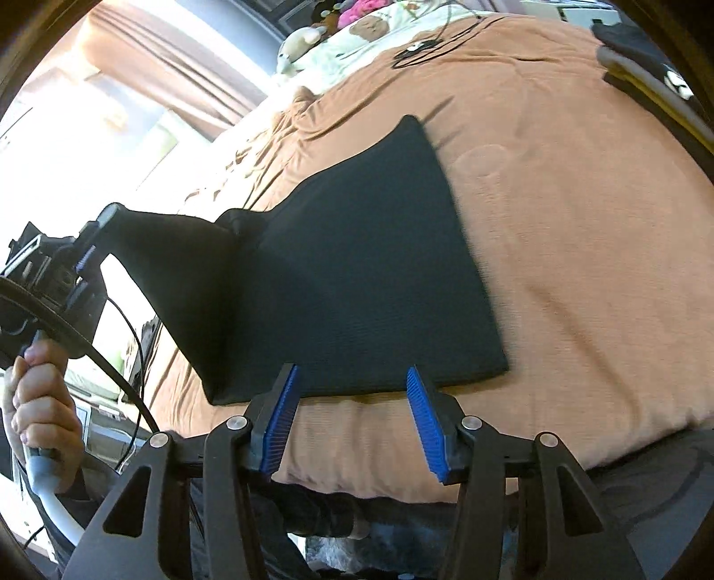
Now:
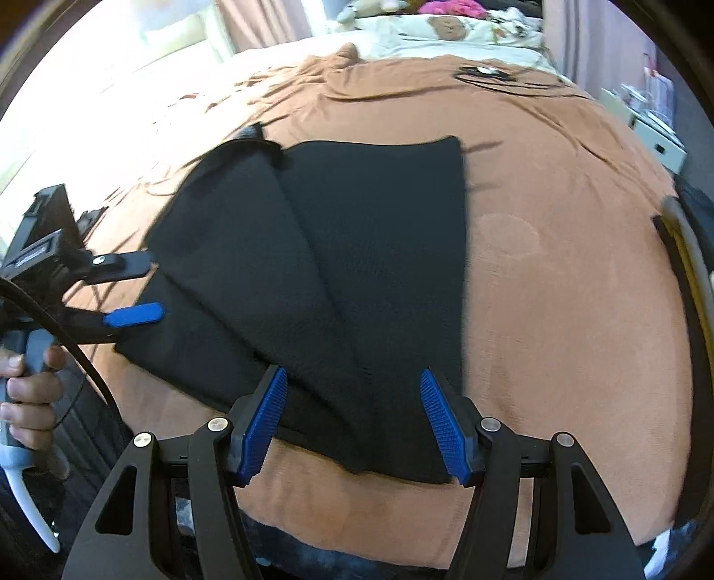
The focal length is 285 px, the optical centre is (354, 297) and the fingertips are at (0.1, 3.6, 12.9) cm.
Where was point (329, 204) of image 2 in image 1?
[331, 218]
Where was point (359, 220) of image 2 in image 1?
[356, 218]
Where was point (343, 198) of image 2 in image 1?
[340, 208]
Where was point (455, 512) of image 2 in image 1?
[528, 407]
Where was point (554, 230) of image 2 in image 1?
[520, 137]
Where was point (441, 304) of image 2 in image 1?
[441, 242]
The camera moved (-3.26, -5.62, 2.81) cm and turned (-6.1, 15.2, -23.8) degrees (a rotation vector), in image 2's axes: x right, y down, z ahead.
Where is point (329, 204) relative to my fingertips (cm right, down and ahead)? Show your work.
Same point in image 1: (331, 218)
Lens distortion: small
With the camera's turn undone = (331, 218) rotated by (6.1, -15.2, 23.8) degrees = (296, 162)
Disparity in y = 162 − 204 = -42 px
Pixels from centre = 162 − 297 = -135 px
Depth = (focal length × move down − pixels from centre × move ahead) ÷ disparity = (285 × (-5.62) − (-135) × 2.81) ÷ (-42) = (-1601.7 − (-379.35)) ÷ (-42) = -1222.35 ÷ (-42) = 29.1 cm
Right of the camera ≈ -2.7 cm
Down from the camera ≈ -9.9 cm
From the fingertips = (right, down, depth) − fingertips = (-2.7, -9.9, 29.1) − (0.1, 3.6, 12.9) = (-2.8, -13.5, 16.2) cm
Between the fingers? no
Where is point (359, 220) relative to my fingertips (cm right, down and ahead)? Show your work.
Same point in image 1: (356, 218)
Lens distortion: small
With the camera's turn undone = (356, 218) rotated by (6.1, -15.2, 23.8) degrees = (320, 175)
Disparity in y = 175 − 220 = -45 px
Pixels from centre = 175 − 297 = -122 px
Depth = (focal length × move down − pixels from centre × move ahead) ÷ disparity = (285 × (-5.62) − (-122) × 2.81) ÷ (-45) = (-1601.7 − (-342.82)) ÷ (-45) = -1258.88 ÷ (-45) = 28.0 cm
Right of the camera ≈ 0.5 cm
Down from the camera ≈ -7.8 cm
From the fingertips = (right, down, depth) − fingertips = (0.5, -7.8, 28.0) − (0.1, 3.6, 12.9) = (0.4, -11.4, 15.1) cm
Between the fingers? no
